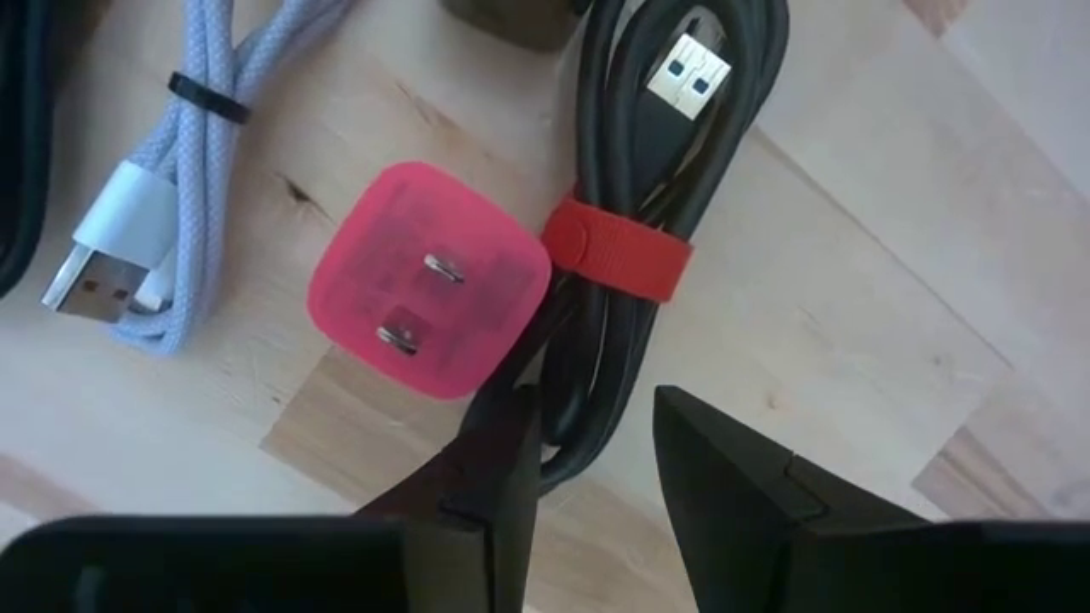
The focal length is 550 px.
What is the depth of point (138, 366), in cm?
12.7
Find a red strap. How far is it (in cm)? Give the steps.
Position in the image: (603, 246)
Edges: (548, 225), (679, 276)
Size in the image = sqrt((679 - 548)^2 + (276 - 225)^2) = 141 px
Actual size ≈ 2.9 cm
Depth = focal length * actual size / size in the image = 550 * 2.9 / 141 = 11.3 cm
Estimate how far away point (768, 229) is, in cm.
13.9
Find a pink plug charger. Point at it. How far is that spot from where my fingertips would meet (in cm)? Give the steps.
Where the fingertips would meet: at (601, 403), depth ≈ 10.9 cm
Pink plug charger: at (430, 283), depth ≈ 9.3 cm
Ahead = object depth - fingertip depth = 9.3 - 10.9 = -1.6 cm
Right of the fingertips ≈ -3.0 cm
Down from the fingertips ≈ -2.3 cm
Total distance = sqrt(ahead^2 + right^2 + down^2) = sqrt((-1.6)^2 + (-3.0)^2 + (-2.3)^2) = 4.1 cm
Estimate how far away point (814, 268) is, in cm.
14.3
